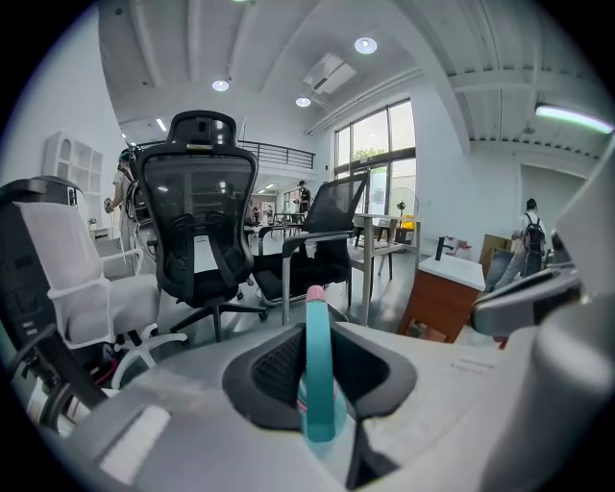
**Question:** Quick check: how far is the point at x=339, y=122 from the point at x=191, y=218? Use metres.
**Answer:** Approximately 5.386 metres.

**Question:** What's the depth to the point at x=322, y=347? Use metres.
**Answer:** The camera is 0.083 metres from the point at x=322, y=347.

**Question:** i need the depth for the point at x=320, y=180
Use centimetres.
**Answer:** It's 513.8 centimetres away.

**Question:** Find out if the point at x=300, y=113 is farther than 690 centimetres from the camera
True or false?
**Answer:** False

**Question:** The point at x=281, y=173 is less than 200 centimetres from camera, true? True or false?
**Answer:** False

